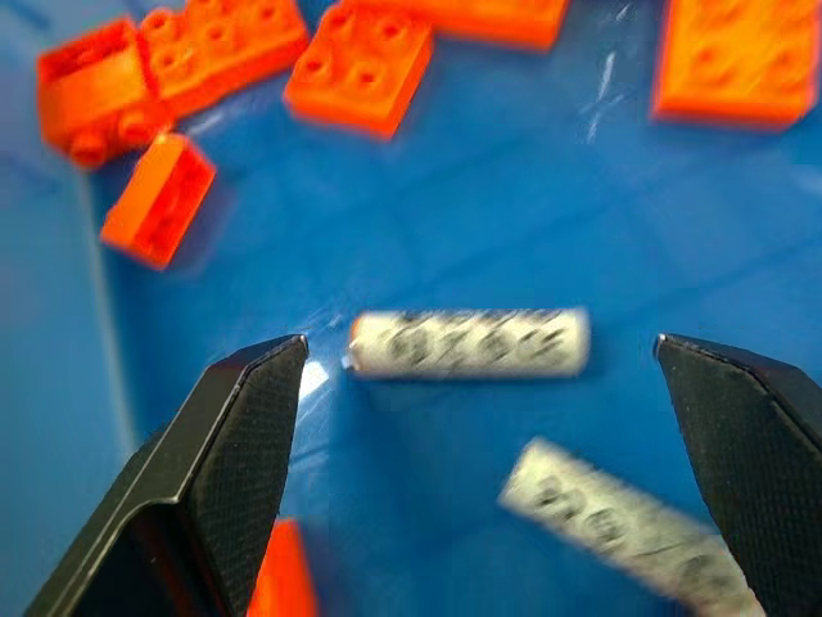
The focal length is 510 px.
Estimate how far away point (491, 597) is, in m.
0.100
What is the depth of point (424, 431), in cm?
11.2
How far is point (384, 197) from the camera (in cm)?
13.3
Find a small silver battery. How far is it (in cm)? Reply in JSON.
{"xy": [626, 528], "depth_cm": 9.4}
